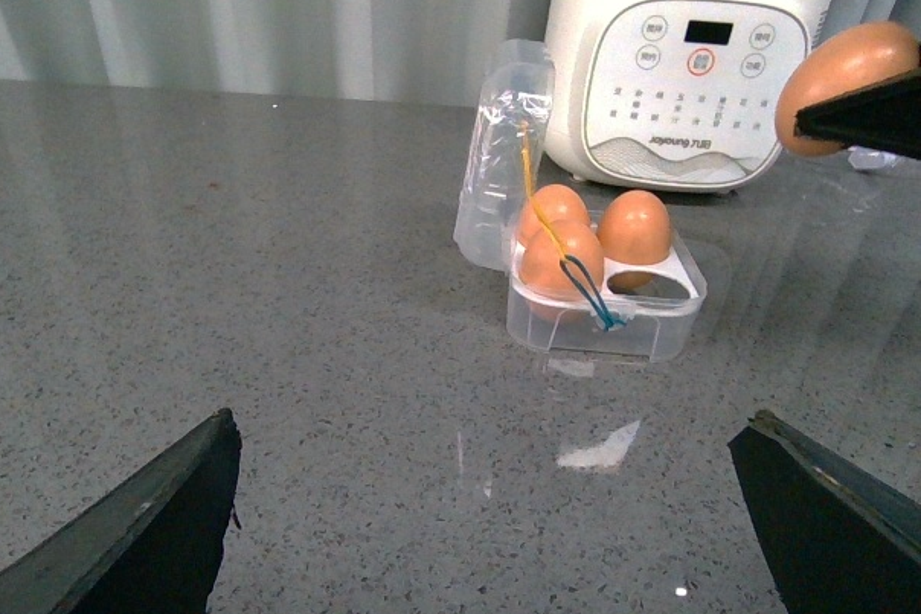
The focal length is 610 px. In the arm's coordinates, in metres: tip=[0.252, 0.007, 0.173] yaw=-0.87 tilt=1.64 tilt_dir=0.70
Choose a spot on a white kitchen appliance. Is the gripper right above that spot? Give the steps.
White kitchen appliance: pixel (679, 35)
Spot straight below the gripper: below the image
Offset right in the image ≈ 0.166 m
Offset up in the image ≈ 0.385 m
Image right, in the arm's axes = (cos(yaw), sin(yaw)) = (cos(-0.87), sin(-0.87)) = (0.645, -0.764)
Image up, in the arm's axes = (-sin(yaw), cos(yaw)) = (0.764, 0.645)
Move = offset right * image right + offset up * image up = 0.166 * (0.645, -0.764) + 0.385 * (0.764, 0.645) = (0.401, 0.122) m
Target = tip + move = (0.252, 0.007) + (0.401, 0.122) = (0.653, 0.129) m
Length of the move = sqrt(0.401^2 + 0.122^2) = 0.419 m
Lined up (within 0.02 m)? 0.419 >= 0.02, so no
